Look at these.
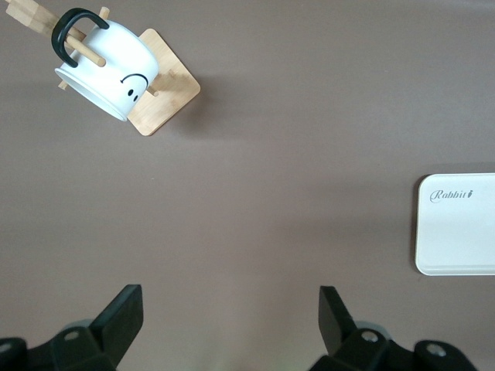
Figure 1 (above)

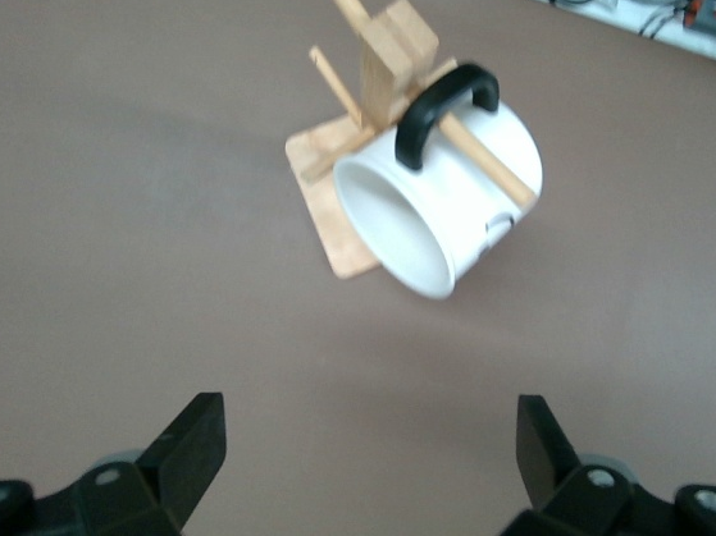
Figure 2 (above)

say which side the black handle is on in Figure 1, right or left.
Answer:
Left.
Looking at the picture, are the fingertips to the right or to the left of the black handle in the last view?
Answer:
Left.
